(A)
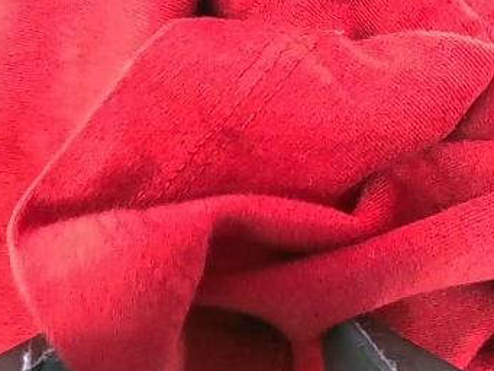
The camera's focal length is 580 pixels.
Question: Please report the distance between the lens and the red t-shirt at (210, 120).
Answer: 11.4cm

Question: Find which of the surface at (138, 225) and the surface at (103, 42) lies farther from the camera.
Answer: the surface at (103, 42)

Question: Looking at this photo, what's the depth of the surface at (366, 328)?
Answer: 11.1cm

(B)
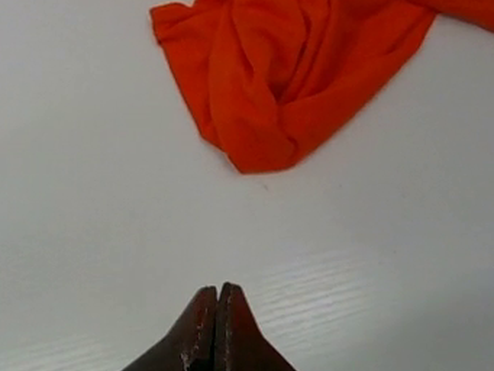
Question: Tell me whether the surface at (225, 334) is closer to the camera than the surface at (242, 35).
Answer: yep

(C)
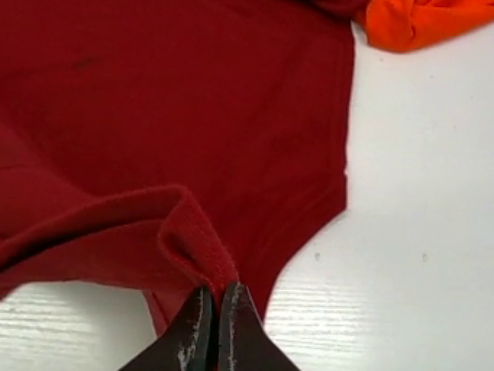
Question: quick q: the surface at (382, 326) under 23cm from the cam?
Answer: nope

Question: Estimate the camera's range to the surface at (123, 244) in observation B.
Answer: 36.3cm

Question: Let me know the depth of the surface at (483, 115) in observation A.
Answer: 12.8cm

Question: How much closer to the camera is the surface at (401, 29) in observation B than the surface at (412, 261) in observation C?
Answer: 6.8cm

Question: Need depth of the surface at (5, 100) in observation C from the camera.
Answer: 44.6cm

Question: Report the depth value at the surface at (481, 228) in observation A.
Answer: 11.5cm

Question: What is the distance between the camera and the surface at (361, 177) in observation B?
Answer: 38.1cm

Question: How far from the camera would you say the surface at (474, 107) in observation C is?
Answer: 53.4cm

